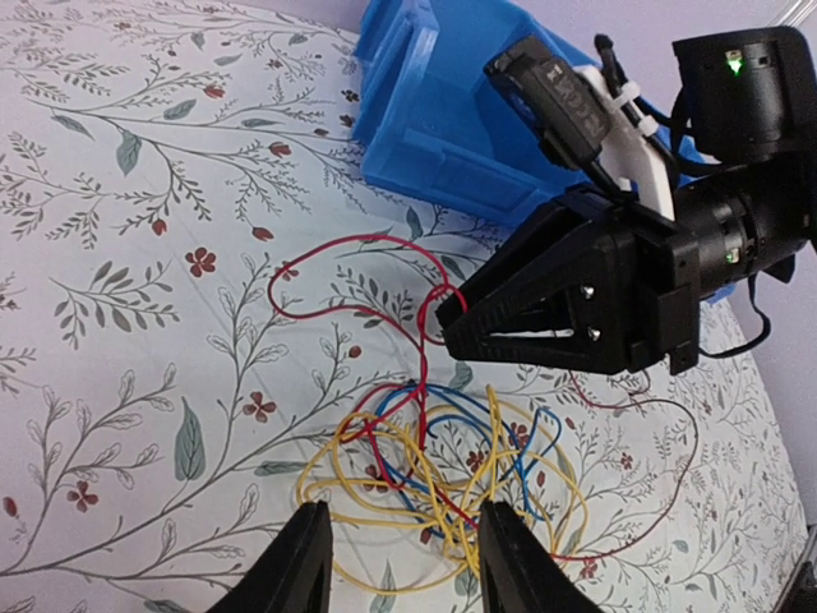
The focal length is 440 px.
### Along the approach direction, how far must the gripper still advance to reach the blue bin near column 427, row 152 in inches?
That'd be 8 inches.

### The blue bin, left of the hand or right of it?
Hmm, right.

